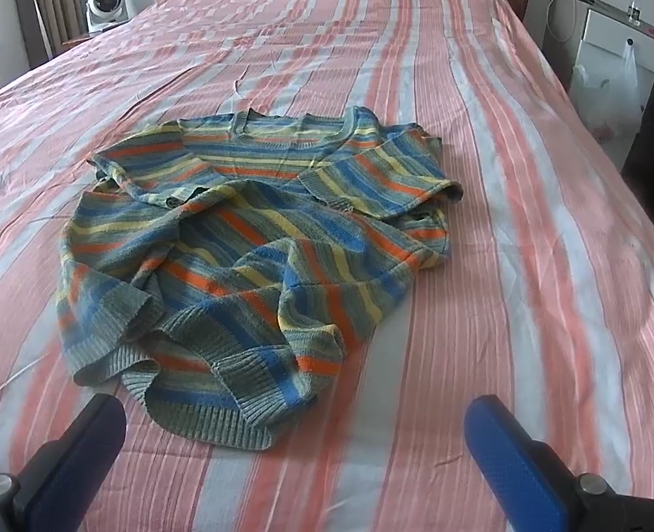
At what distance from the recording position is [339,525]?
0.201 meters

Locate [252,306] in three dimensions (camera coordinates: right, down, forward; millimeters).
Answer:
(-52, 28, 274)

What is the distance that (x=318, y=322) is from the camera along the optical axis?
262 millimetres

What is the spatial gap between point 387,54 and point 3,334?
89.9 centimetres

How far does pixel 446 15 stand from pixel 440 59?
58.8cm

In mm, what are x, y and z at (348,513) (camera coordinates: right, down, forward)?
(16, 146, 205)

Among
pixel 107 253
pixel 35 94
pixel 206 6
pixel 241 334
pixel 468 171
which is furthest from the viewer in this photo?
pixel 206 6

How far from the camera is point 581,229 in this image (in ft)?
1.241

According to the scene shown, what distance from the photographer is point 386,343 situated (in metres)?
0.280

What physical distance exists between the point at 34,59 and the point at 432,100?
246.7 centimetres

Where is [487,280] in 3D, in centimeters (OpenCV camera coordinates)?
(14.2, 1.1, 33.4)

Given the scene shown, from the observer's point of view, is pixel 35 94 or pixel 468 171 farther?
pixel 35 94

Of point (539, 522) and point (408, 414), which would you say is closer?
point (539, 522)

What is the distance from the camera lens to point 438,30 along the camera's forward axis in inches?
44.13

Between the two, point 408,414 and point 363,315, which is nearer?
point 408,414

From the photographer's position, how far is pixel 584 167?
1.618ft

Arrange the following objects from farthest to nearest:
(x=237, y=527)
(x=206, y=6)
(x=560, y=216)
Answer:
1. (x=206, y=6)
2. (x=560, y=216)
3. (x=237, y=527)

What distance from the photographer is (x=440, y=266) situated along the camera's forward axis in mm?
342

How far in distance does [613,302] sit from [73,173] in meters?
0.634

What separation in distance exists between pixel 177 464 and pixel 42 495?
0.183 meters

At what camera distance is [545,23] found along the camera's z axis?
1466 mm

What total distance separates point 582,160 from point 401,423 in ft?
1.667

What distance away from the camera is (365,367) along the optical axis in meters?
0.266
